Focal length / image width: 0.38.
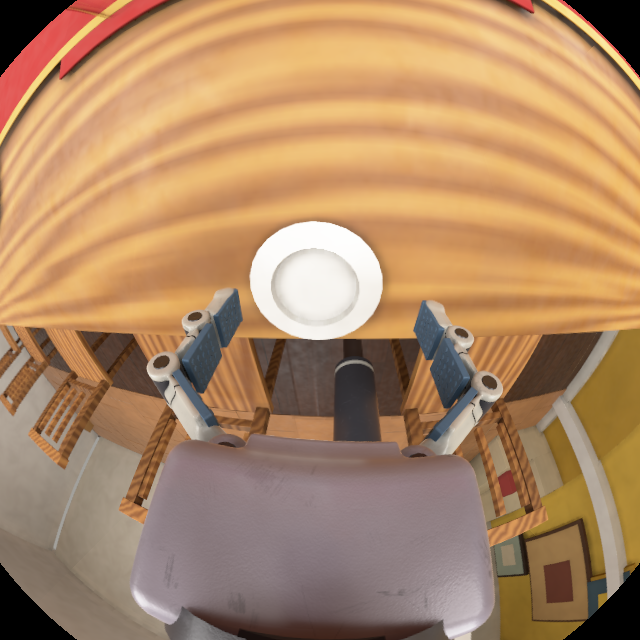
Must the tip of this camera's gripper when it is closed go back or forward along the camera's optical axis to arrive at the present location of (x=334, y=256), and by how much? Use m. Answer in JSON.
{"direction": "forward", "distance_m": 0.031}

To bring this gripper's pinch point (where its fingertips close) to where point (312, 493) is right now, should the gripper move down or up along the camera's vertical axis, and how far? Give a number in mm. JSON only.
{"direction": "down", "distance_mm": 41}

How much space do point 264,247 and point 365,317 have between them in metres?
0.098

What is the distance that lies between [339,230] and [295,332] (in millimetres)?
96

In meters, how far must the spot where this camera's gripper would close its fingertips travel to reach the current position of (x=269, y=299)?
0.068

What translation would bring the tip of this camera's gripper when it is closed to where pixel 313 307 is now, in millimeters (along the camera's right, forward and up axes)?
(-11, 58, 4)

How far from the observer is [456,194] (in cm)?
13.6

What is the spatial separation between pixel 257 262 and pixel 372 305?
3.76 inches

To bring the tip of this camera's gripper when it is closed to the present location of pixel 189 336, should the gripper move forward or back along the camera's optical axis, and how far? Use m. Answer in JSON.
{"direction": "back", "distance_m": 0.041}

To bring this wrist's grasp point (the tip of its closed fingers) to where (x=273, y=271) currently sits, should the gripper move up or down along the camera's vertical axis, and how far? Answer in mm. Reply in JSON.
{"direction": "up", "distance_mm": 29}

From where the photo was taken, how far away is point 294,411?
1.608m

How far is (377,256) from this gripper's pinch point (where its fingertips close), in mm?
63

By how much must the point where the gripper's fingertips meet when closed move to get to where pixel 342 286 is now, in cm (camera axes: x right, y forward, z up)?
(1.2, 4.5, 1.9)

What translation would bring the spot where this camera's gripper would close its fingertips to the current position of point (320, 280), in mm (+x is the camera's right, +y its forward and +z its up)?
(-5, 43, 24)

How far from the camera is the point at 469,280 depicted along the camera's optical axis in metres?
0.174

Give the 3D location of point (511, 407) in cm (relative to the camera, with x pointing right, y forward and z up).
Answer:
(166.3, 154.5, -76.0)

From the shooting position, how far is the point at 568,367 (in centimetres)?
127.3

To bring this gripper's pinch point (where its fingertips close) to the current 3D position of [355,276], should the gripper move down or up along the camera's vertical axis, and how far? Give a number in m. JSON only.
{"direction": "up", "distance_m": 0.026}

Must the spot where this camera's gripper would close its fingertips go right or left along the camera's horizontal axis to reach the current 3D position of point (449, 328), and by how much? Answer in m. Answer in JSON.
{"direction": "right", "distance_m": 0.059}

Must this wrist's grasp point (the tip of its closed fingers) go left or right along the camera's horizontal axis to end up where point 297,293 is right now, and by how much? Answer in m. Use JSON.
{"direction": "left", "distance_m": 0.023}
